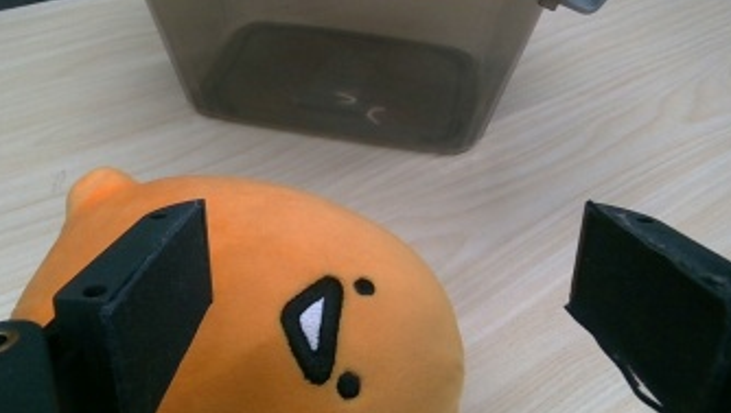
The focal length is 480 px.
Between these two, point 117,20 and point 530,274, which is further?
point 117,20

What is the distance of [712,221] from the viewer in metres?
0.283

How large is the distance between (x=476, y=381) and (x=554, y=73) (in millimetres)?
251

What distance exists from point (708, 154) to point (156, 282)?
360 mm

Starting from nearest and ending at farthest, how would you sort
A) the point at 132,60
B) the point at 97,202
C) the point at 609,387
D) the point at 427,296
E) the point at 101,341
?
1. the point at 101,341
2. the point at 427,296
3. the point at 97,202
4. the point at 609,387
5. the point at 132,60

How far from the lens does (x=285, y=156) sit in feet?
0.964

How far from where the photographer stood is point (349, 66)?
253 mm

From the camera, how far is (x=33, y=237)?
0.815ft

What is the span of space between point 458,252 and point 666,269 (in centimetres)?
18.3

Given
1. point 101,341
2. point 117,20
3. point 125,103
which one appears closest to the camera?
point 101,341

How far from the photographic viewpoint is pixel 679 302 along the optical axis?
73 mm

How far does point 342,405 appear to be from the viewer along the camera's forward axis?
0.110 meters

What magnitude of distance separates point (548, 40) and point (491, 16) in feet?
0.664

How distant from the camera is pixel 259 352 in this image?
0.112 m

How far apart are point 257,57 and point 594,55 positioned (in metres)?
0.273

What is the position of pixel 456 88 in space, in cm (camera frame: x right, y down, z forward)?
(4.8, -6.3, 25.4)

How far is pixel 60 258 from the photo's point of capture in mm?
129

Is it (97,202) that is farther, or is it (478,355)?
(478,355)

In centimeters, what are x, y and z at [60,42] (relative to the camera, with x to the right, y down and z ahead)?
(-23.6, -12.7, 35.6)

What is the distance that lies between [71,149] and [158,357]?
267mm

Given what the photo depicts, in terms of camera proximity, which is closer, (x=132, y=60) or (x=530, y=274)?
(x=530, y=274)

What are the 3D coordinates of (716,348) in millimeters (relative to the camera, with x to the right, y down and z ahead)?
(48, 20, 66)

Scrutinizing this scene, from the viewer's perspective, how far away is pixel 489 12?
0.216 meters
